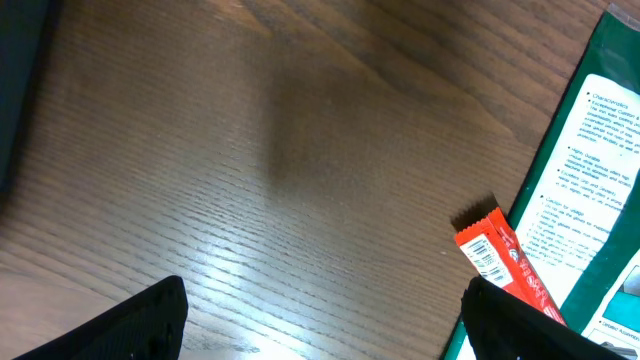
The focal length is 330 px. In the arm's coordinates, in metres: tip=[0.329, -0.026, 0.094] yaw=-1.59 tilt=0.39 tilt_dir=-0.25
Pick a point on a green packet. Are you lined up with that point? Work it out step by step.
Green packet: at (574, 216)
Where the gripper would land: (305, 223)
Gap right in the picture ≈ 0.162 m
Gap up in the picture ≈ 0.005 m
Picture right, in the arm's axes = (cos(yaw), sin(yaw)) = (cos(-1.59), sin(-1.59)) = (-0.019, -1.000)
Picture up, in the arm's axes = (-sin(yaw), cos(yaw)) = (1.000, -0.019)
Move = gap right * picture right + gap up * picture up = 0.162 * (-0.019, -1.000) + 0.005 * (1.000, -0.019) = (0.002, -0.162) m
Target = tip + move = (0.329, -0.026) + (0.002, -0.162) = (0.331, -0.188) m
Distance to move = sqrt(0.002^2 + (-0.162)^2) = 0.162 m
Lined up (within 0.02 m)? 0.162 >= 0.02, so no
